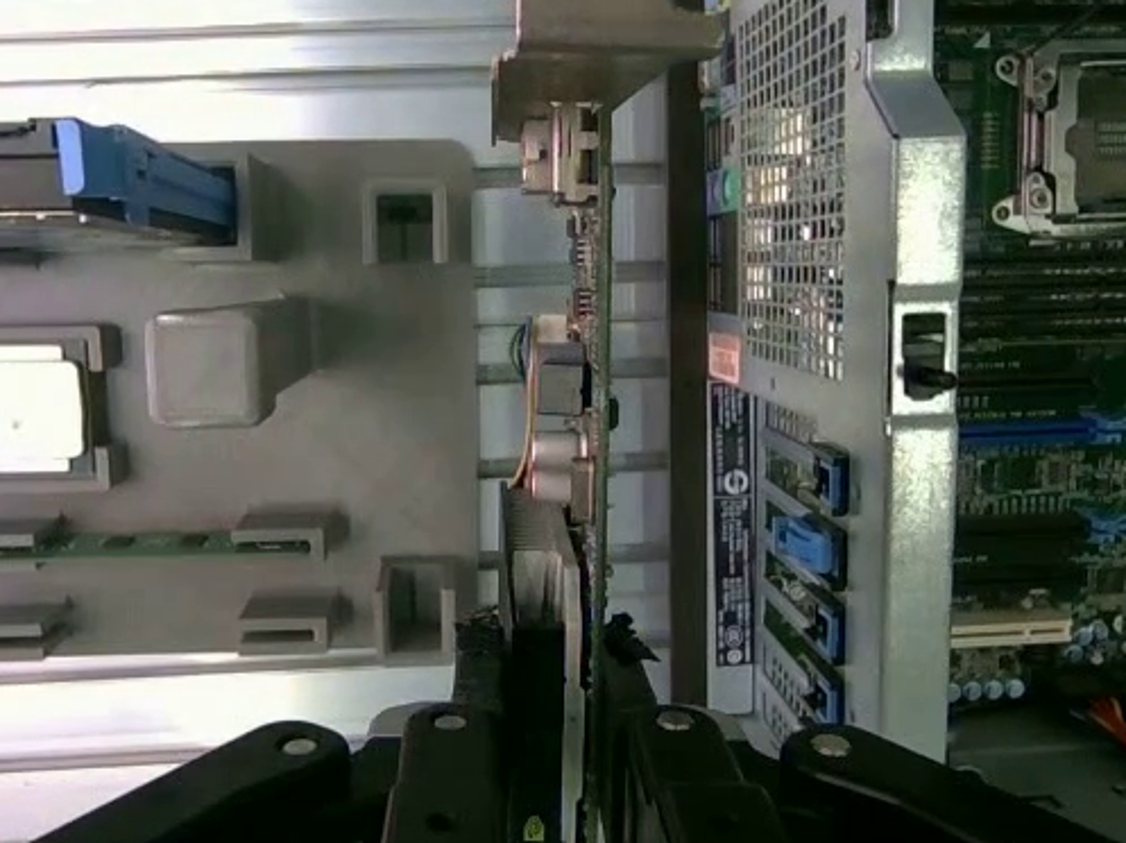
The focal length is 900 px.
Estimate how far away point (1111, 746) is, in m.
0.342
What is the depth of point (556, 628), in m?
0.136
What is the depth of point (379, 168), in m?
0.353
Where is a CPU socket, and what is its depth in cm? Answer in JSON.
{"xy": [1124, 118], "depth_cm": 34.6}
